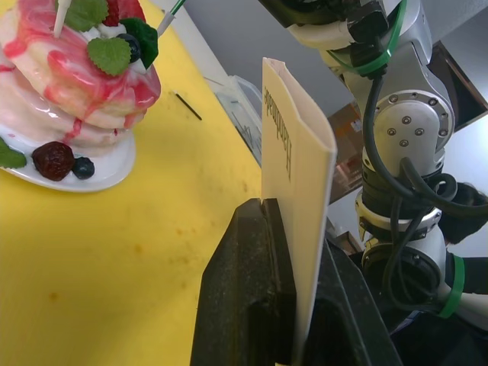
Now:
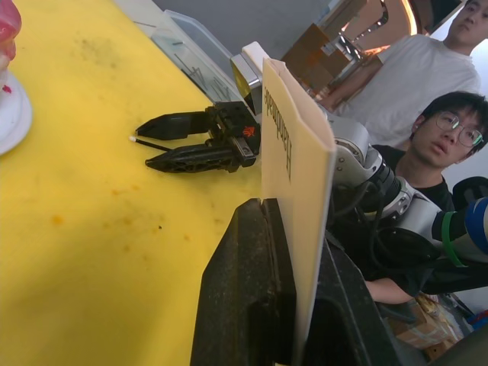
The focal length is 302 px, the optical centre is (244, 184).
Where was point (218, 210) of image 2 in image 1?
hidden
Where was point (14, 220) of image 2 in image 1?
[110, 243]
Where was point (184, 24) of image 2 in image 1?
[246, 89]
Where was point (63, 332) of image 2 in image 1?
[134, 350]
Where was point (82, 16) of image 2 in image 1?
[170, 70]
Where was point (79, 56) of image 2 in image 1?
[165, 105]
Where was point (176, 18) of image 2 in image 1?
[241, 83]
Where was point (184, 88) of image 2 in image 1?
[236, 144]
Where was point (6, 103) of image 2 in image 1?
[120, 143]
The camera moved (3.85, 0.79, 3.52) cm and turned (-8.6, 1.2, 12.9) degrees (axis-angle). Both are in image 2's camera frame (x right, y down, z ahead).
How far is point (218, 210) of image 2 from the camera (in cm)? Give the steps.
In image 1: hidden, so can't triangulate
Depth by eye ≈ 27.4 cm
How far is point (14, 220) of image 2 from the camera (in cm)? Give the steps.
In image 1: (110, 243)
Lens distortion: small
With the camera's turn undone = (110, 243) rotated by (8.6, -1.2, -12.9) degrees = (117, 226)
Parallax in x = 117 − 14 = 103 px
Pixels from centre = 117 − 244 = -127 px
Depth = (focal length × move right − pixels from centre × move ahead) / parallax = (302 × 3.85 − (-127) × 3.52) / 103 = (1162.7 − (-447.04)) / 103 = 1609.74 / 103 = 15.6 cm
